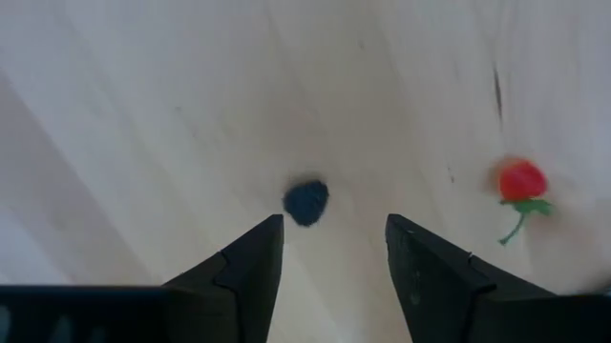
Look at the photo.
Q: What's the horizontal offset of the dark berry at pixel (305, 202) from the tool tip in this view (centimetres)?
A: left by 1.2 centimetres
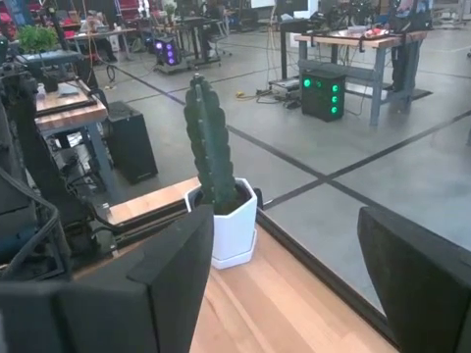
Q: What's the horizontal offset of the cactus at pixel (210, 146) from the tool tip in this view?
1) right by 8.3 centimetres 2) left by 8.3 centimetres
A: 2)
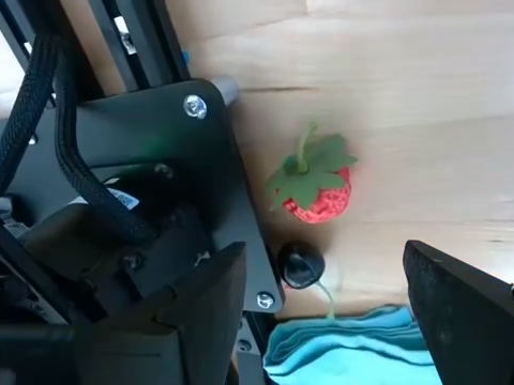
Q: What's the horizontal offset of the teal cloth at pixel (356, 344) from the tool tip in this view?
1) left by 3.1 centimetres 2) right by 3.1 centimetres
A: 2)
